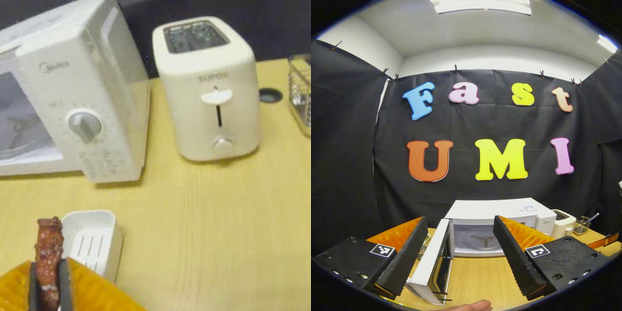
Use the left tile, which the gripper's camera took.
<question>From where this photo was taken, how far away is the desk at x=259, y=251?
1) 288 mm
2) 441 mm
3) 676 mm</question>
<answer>1) 288 mm</answer>
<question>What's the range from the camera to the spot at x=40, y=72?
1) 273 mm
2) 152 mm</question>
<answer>1) 273 mm</answer>
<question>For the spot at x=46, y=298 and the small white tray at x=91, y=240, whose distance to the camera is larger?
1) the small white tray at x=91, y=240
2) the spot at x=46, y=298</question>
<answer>1) the small white tray at x=91, y=240</answer>
